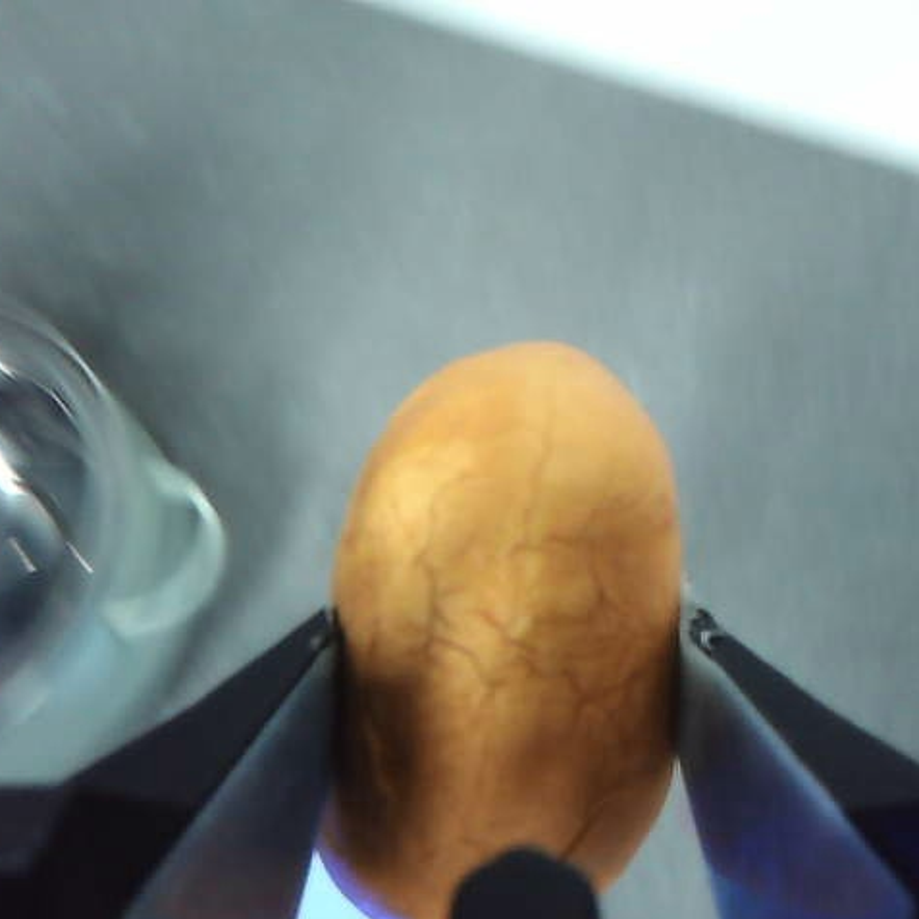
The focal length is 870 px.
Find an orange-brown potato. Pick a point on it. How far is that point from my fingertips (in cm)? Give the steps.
Where the fingertips would meet: pixel (509, 627), depth ≈ 13.4 cm
Orange-brown potato: pixel (505, 578), depth ≈ 10.2 cm
Ahead = object depth - fingertip depth = 10.2 - 13.4 = -3.2 cm
Right of the fingertips ≈ 0.0 cm
Down from the fingertips ≈ -1.2 cm
Distance = √(ahead² + right² + down²) = √((-3.2)² + 0.0² + (-1.2)²) = 3.4 cm
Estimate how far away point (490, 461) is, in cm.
10.9
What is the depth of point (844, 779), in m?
0.08
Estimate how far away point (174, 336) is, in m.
0.55
